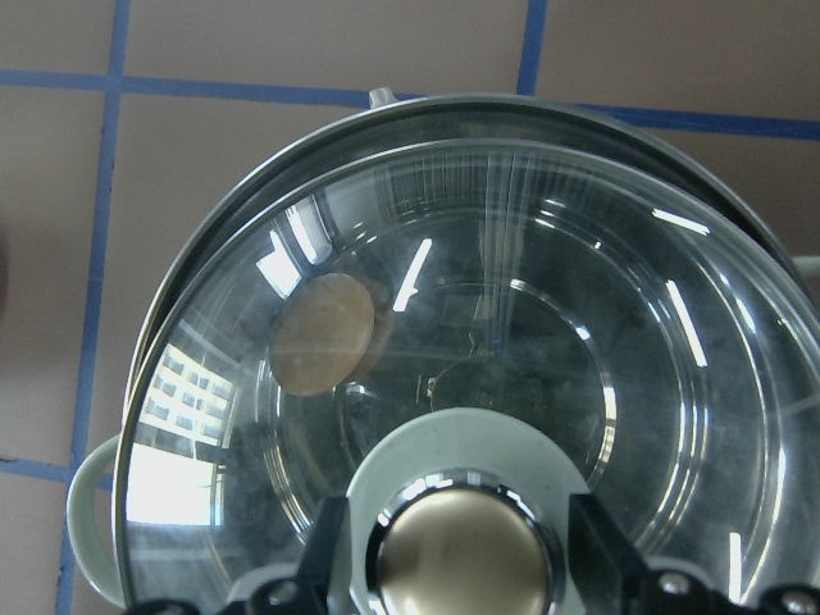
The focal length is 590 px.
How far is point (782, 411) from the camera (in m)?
0.186
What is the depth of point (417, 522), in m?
0.137
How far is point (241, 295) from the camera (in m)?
0.206
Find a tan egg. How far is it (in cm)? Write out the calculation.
Location: (323, 332)
Opposite edges: (292, 394), (350, 277)
Span in the image = sqrt((350 - 292)**2 + (394 - 277)**2) = 131 px
Physical span ~ 5.0 cm
Depth = focal length * physical span / span in the image = 590 * 5.0 / 131 = 22.5 cm
